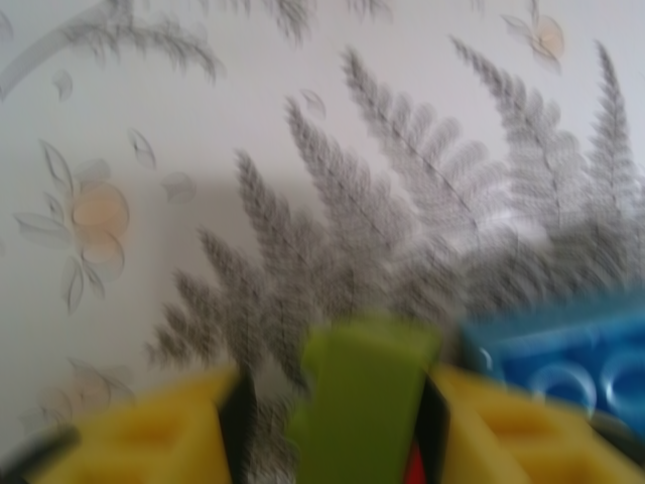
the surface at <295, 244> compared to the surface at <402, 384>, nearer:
the surface at <402, 384>
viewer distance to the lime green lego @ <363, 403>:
8 centimetres
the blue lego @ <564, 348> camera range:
9 centimetres
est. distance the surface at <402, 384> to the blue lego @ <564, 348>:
4 centimetres
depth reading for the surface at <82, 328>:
9 centimetres
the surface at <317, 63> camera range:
10 centimetres
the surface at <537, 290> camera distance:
11 centimetres
